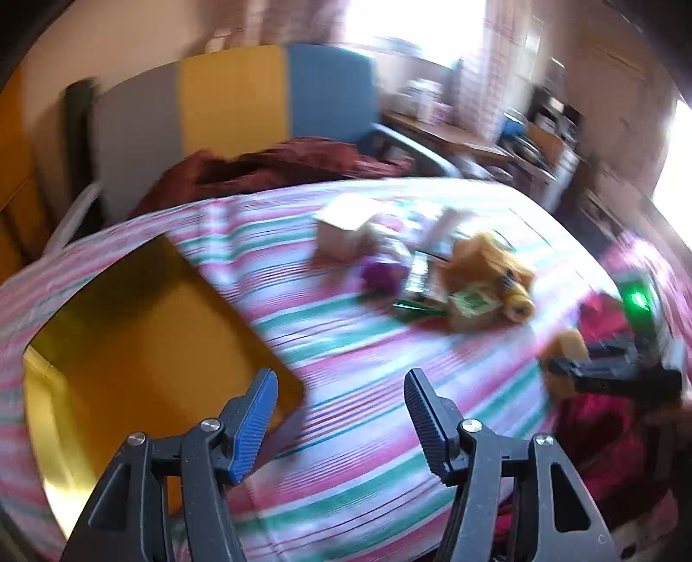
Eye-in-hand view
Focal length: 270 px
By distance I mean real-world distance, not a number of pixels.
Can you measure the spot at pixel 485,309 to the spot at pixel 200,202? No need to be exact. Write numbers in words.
Forty-nine centimetres.
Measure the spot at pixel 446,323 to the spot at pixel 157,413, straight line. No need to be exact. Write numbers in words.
Thirty-two centimetres.
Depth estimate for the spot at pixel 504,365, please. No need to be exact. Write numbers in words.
Twenty-six centimetres.
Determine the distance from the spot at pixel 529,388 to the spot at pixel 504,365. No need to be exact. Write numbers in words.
Four centimetres.
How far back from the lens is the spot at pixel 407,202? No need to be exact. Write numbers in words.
Forty-eight centimetres.
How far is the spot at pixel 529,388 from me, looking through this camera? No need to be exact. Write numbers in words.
Twenty-four centimetres.
